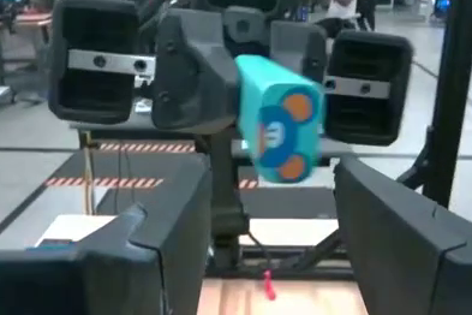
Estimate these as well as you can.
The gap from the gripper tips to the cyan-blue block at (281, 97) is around 3 centimeters.
